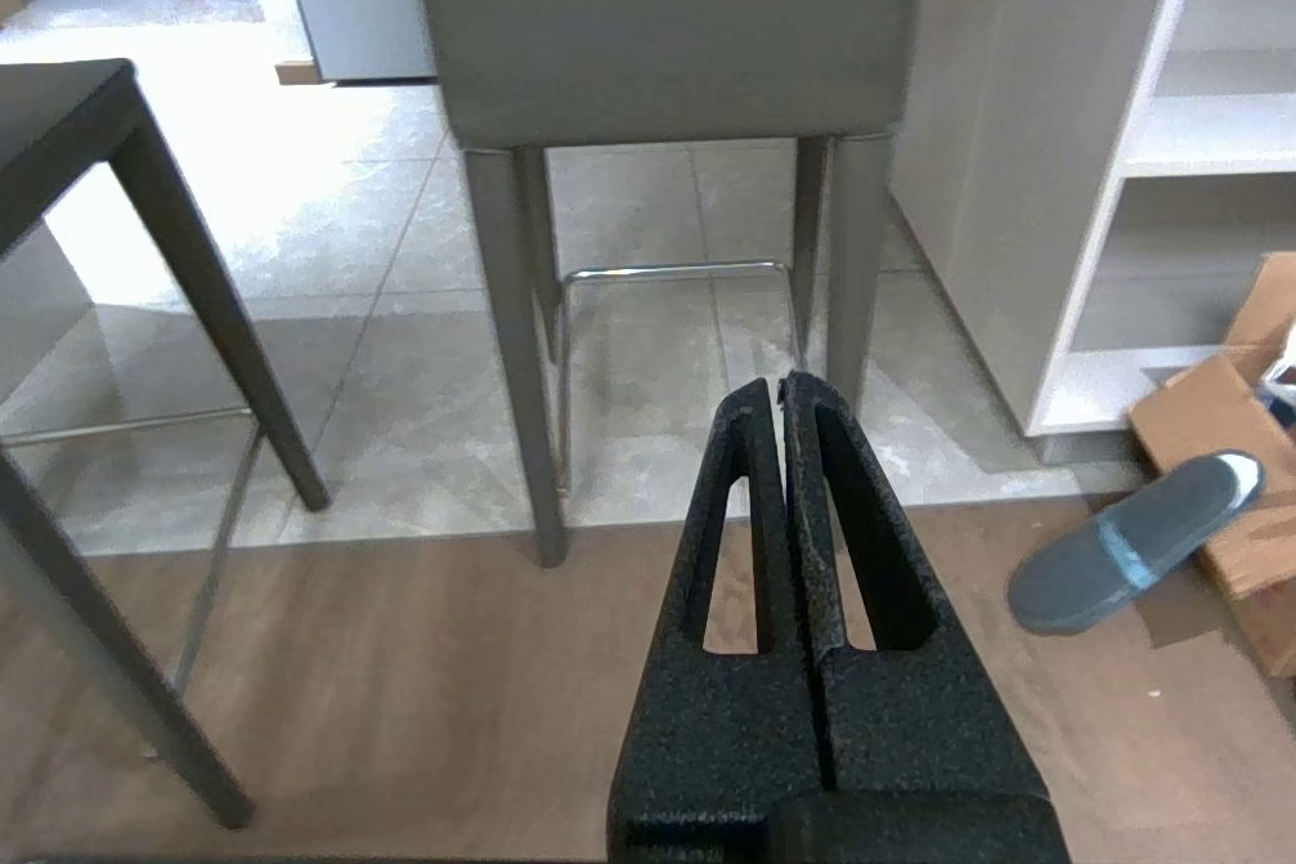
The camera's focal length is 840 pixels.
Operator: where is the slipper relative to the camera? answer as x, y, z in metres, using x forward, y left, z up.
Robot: (0.885, -0.412, -0.138)
